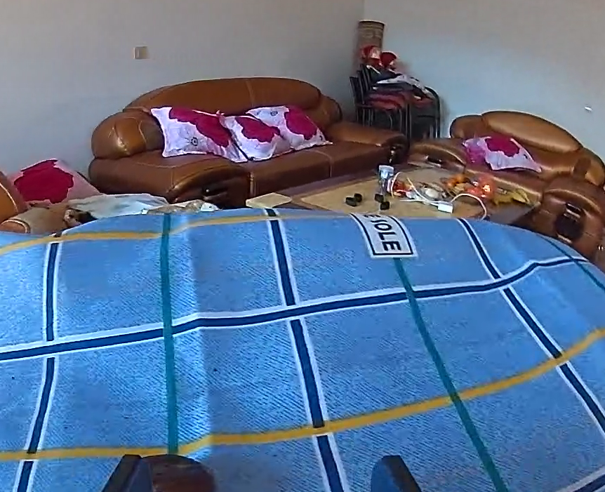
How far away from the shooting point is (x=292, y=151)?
8.545 feet

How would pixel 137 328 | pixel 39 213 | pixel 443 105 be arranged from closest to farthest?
pixel 137 328, pixel 39 213, pixel 443 105

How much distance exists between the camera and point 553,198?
2.471 metres

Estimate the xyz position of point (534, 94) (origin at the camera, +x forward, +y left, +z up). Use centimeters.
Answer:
(320.1, -198.9, 142.1)

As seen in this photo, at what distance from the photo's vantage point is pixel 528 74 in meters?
3.192

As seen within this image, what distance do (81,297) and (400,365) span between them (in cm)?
19.6

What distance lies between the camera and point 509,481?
0.542 feet

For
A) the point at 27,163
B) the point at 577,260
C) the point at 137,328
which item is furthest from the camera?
the point at 27,163

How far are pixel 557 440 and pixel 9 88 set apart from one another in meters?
2.602

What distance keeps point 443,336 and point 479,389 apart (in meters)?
0.042

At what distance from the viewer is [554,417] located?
19.2 centimetres

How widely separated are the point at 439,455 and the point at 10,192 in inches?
48.22

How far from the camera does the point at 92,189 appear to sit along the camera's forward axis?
5.713ft

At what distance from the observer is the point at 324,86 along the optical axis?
3.751 metres

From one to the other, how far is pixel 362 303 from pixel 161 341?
12.2cm

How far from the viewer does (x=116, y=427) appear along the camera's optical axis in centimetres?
19.2

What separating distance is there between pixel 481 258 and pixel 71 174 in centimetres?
188.1

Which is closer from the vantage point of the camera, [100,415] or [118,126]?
[100,415]

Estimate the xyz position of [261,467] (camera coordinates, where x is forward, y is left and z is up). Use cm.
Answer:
(17.7, 1.8, -10.0)

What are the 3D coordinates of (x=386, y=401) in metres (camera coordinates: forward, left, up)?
(0.212, -0.045, -0.079)

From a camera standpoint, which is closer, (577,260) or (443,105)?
(577,260)

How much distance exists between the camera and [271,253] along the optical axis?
0.920 feet

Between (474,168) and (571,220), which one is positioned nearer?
(571,220)
